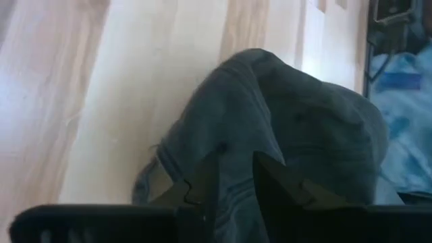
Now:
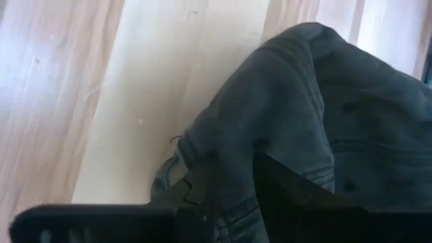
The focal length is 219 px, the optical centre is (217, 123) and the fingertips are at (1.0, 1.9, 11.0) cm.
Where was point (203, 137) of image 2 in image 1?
[176, 144]
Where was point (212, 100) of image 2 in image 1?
[181, 114]
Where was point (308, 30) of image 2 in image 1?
[250, 54]
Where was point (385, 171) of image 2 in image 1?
[330, 167]
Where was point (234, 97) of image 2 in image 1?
[197, 110]
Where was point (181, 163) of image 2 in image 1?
[160, 167]
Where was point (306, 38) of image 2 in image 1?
[249, 60]
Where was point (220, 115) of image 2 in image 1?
[187, 124]
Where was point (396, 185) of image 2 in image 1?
[341, 182]
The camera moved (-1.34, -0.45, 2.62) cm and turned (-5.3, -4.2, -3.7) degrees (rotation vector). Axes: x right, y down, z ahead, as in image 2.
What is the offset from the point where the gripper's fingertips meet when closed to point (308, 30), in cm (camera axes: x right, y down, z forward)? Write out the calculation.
In image 1: (250, 54)
Lens distortion: small
Corrected for the turn = (250, 54) rotated by (5.3, 4.2, 3.7) degrees = (273, 33)
Parallax in x = 273 - 308 = -35 px
Pixels from centre = 273 - 217 = 56 px
Depth = (focal length * move right - pixels from centre * move ahead) / parallax = (219 * (-1.34) - 56 * 2.62) / (-35) = (-293.46 - 146.72) / (-35) = -440.18 / (-35) = 12.6 cm
Right of the camera = (x - centre x) * depth / focal length = (308 - 217) * 12.6 / 219 = 5.2 cm
Down from the camera = (y - centre y) * depth / focal length = (30 - 123) * 12.6 / 219 = -5.4 cm
From the fingertips = (right, down, depth) - fingertips = (5.2, -5.4, 12.6) - (1.0, 1.9, 11.0) = (4.2, -7.3, 1.6) cm
Would the fingertips close on that exact spot? no
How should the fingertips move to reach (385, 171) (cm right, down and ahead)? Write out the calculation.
In image 1: (330, 167)
Lens distortion: small
Corrected for the turn = (330, 167) rotated by (5.3, 4.2, 3.7) degrees = (347, 155)
Parallax in x = 347 - 385 = -38 px
Pixels from centre = 347 - 217 = 130 px
Depth = (focal length * move right - pixels from centre * move ahead) / parallax = (219 * (-1.34) - 130 * 2.62) / (-38) = (-293.46 - 340.6) / (-38) = -634.06 / (-38) = 16.7 cm
Right of the camera: about 13.0 cm
Down from the camera: about 3.7 cm
From the fingertips = (right, down, depth) - fingertips = (13.0, 3.7, 16.7) - (1.0, 1.9, 11.0) = (12.0, 1.8, 5.7) cm
Would the fingertips close on that exact spot? no
